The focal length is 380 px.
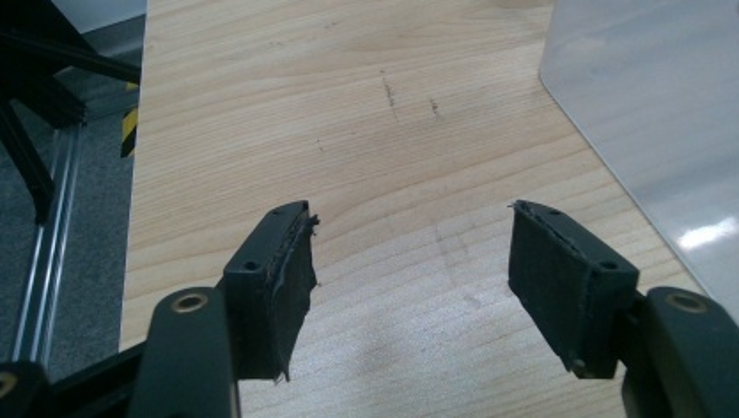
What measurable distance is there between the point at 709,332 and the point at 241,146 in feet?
0.663

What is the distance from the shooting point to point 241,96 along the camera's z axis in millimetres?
228

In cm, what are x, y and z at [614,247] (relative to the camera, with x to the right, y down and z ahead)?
(9.9, 1.5, 15.4)

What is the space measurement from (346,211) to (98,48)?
1.503 meters

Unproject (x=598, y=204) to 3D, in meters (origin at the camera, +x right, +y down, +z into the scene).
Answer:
(0.098, -0.002, 0.163)

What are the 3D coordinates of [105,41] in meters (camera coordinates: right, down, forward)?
(-0.877, -0.556, 1.261)

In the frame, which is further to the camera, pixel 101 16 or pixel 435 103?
pixel 101 16

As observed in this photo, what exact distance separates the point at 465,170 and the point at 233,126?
13.1 cm

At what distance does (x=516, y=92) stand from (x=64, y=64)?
1.307m

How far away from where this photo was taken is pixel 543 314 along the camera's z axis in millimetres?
88

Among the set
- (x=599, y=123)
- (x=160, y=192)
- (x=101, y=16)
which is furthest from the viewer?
(x=101, y=16)

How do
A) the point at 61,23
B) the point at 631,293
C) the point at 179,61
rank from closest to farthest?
the point at 631,293, the point at 179,61, the point at 61,23

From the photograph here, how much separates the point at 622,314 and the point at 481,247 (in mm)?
92

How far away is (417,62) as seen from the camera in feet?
0.722

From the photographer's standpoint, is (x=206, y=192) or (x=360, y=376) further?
(x=206, y=192)

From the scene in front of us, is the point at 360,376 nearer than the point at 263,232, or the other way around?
the point at 263,232

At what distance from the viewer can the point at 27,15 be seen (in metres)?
0.956

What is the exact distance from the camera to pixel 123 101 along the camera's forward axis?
1.163 meters

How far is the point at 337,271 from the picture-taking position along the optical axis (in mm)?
167

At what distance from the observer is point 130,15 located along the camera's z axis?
1232 millimetres

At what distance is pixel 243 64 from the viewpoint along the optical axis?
0.242 m

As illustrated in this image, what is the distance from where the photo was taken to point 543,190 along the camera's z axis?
17.1 centimetres

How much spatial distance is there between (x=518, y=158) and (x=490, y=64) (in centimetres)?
6.4
